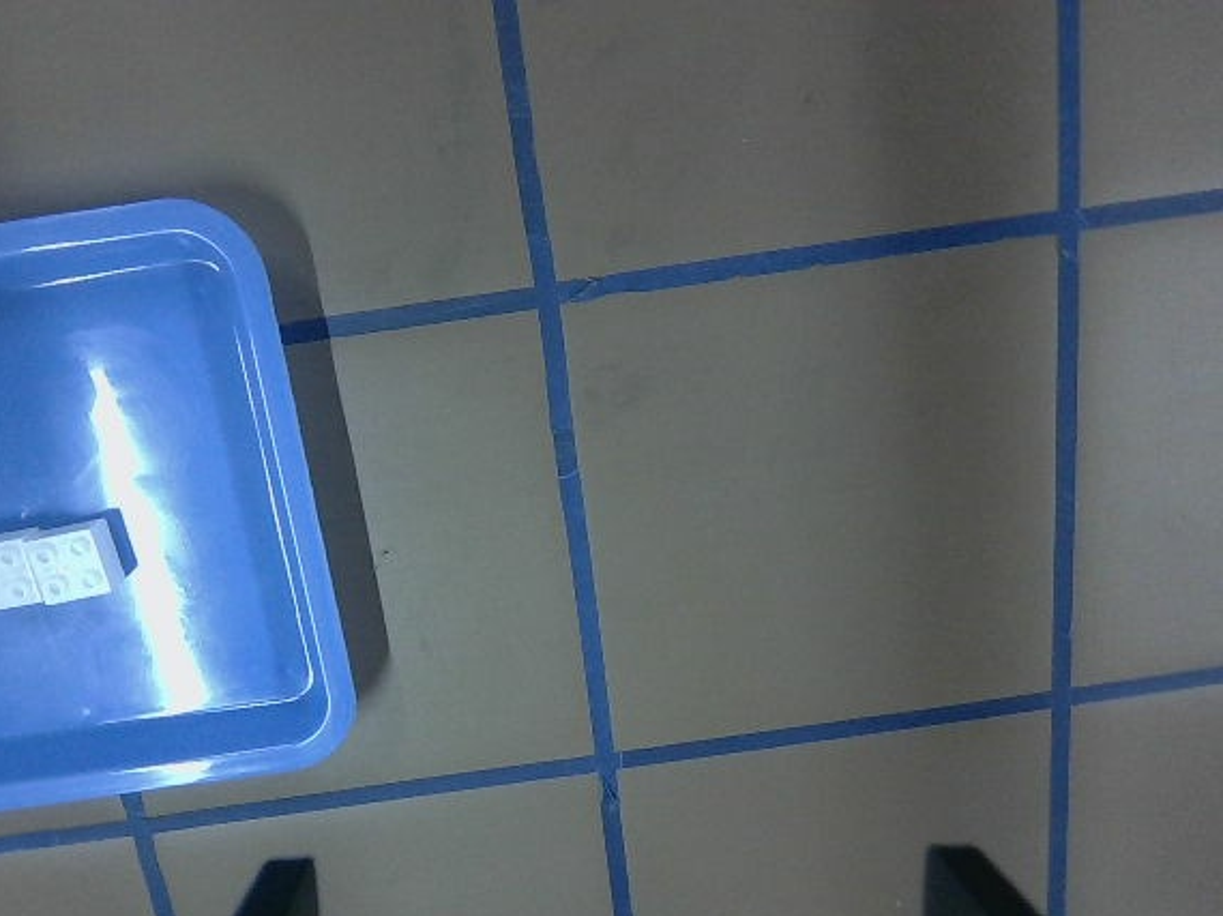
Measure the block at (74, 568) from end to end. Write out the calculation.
Real span ≈ 3.4 cm
Edge pixels: (65, 525), (81, 597)
Span in pixels = √((81 - 65)² + (597 - 525)²) = 74 px
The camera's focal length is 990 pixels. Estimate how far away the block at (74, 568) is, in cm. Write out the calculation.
Depth = focal length × real span / span in pixels = 990 × 3.4 / 74 = 45.5 cm
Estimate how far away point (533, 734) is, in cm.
51.1
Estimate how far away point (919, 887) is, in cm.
54.6
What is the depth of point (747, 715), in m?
0.51
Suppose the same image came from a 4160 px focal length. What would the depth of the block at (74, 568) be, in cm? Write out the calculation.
Depth = focal length × real span / span in pixels = 4160 × 3.4 / 74 = 191.1 cm
